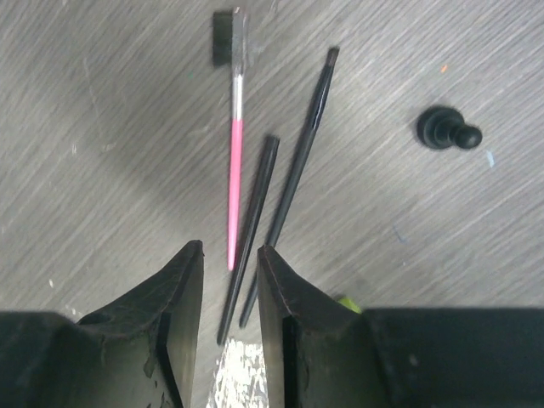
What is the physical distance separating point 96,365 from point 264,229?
0.532 ft

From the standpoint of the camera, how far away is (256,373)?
9.37 inches

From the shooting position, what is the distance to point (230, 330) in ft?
0.746

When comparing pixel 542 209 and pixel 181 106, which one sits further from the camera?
pixel 542 209

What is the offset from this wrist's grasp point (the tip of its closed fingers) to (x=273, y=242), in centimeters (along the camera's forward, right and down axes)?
(5.5, 1.8, 0.1)

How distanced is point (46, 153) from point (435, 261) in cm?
22.2

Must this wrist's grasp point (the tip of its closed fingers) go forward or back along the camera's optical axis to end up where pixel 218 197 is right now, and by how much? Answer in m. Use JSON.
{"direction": "forward", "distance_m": 0.048}

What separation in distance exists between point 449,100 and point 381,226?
0.233 ft

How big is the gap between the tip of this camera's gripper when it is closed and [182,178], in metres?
0.062

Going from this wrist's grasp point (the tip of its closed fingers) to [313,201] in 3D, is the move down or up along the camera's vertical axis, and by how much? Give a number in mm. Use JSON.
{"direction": "up", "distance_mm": 21}

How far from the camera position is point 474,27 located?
0.579 feet

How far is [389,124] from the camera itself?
0.620 feet

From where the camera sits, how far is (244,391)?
0.796 feet

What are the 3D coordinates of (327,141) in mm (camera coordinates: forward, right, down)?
(190, 28, -31)

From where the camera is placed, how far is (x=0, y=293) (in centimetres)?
20.9

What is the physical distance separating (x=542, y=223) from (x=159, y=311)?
21.9 centimetres

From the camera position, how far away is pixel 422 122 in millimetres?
187

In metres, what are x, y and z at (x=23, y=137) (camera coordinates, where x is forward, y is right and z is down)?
(0.178, -0.129, -0.035)

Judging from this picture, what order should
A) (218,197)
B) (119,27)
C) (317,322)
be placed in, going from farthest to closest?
1. (218,197)
2. (119,27)
3. (317,322)

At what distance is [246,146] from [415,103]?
8.5 cm

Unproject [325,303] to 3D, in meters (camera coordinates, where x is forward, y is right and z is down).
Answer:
(0.086, 0.012, 0.023)

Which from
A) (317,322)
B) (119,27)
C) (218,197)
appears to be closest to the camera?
(317,322)

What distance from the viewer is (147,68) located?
171 millimetres

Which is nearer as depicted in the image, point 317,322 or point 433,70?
point 317,322

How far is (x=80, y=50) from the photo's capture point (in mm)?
166

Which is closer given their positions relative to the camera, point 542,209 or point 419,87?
point 419,87

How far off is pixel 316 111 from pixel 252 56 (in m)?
0.040
